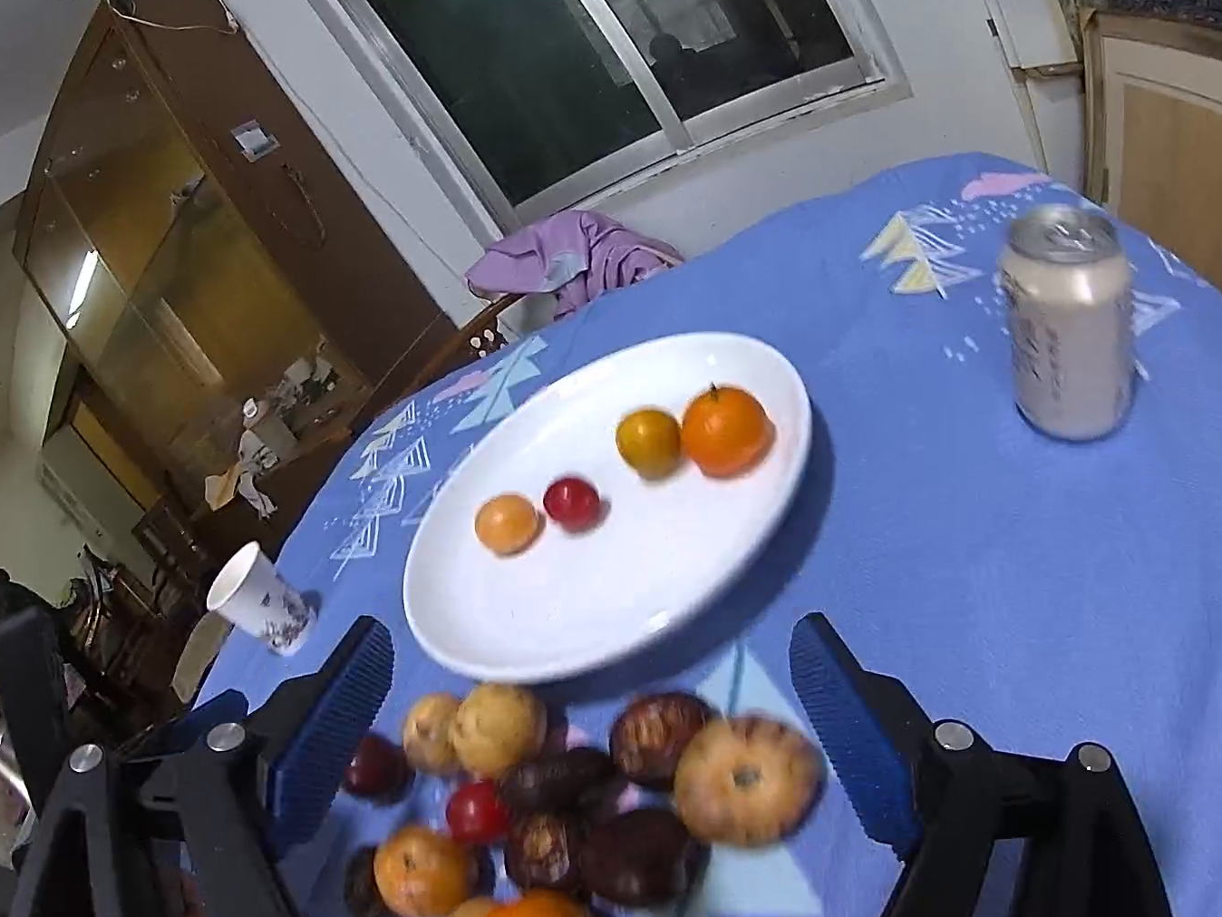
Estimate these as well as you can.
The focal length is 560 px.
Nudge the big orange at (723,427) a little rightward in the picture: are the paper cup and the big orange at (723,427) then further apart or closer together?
further apart
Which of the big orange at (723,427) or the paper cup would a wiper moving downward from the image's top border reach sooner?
the big orange
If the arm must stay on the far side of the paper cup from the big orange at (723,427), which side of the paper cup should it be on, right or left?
left
